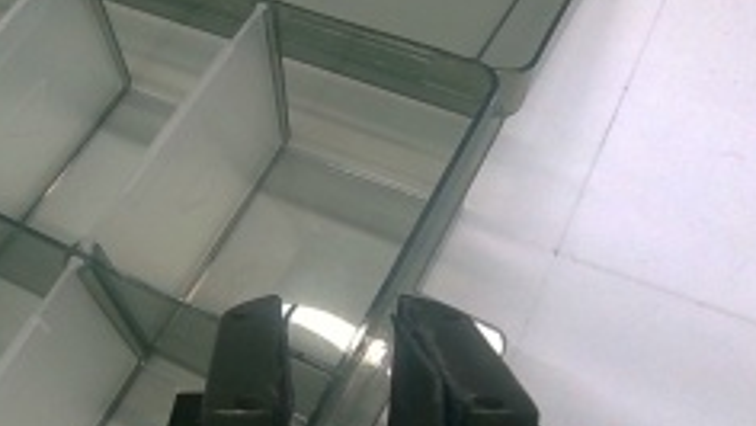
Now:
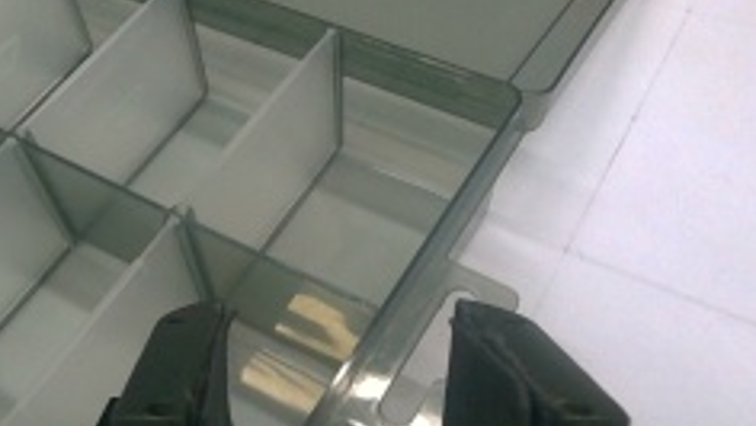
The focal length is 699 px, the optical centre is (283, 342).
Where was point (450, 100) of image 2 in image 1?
[412, 84]
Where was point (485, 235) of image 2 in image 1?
[462, 240]
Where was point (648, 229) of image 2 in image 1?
[650, 221]
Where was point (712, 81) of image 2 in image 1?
[714, 40]
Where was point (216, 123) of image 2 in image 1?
[140, 117]
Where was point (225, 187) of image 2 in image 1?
[143, 207]
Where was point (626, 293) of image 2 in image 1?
[628, 301]
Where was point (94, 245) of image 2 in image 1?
[2, 276]
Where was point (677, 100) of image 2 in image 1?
[675, 65]
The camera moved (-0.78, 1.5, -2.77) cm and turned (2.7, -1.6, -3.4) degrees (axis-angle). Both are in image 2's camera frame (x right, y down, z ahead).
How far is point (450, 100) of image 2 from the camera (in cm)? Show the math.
Match in image 1: (412, 84)
Lens distortion: small
Without the rotation = (412, 84) rotated by (-2.7, 1.6, 3.4) degrees = (444, 128)
Parallax in y = 128 - 100 = 28 px
Pixels from centre = 128 - 342 = -214 px
Depth = (focal length * move down - pixels from centre * move ahead) / parallax = (699 * 1.5 - (-214) * (-2.77)) / 28 = (1048.5 - 592.78) / 28 = 455.72 / 28 = 16.3 cm
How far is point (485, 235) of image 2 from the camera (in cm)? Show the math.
Match in image 1: (462, 240)
Lens distortion: small
Without the rotation = (462, 240) rotated by (-2.7, 1.6, 3.4) degrees = (487, 284)
Parallax in y = 284 - 235 = 49 px
Pixels from centre = 284 - 342 = -58 px
Depth = (focal length * move down - pixels from centre * move ahead) / parallax = (699 * 1.5 - (-58) * (-2.77)) / 49 = (1048.5 - 160.66) / 49 = 887.84 / 49 = 18.1 cm
